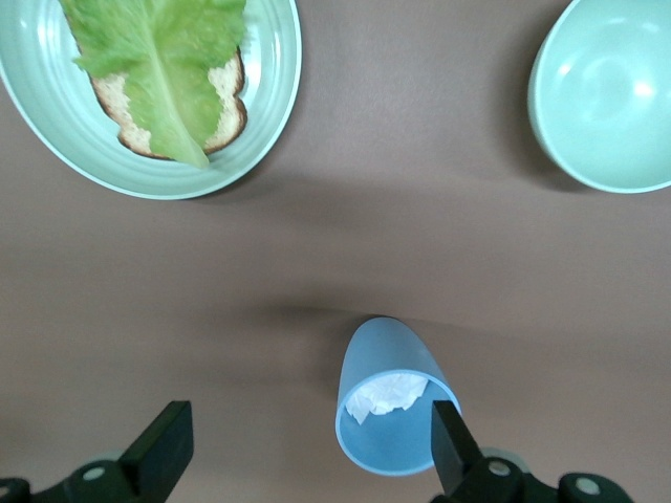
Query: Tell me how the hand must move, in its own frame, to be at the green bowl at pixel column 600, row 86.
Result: You'd move 197 mm right, 172 mm up and 139 mm forward.
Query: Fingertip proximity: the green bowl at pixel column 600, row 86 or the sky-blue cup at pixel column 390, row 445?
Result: Should be the sky-blue cup.
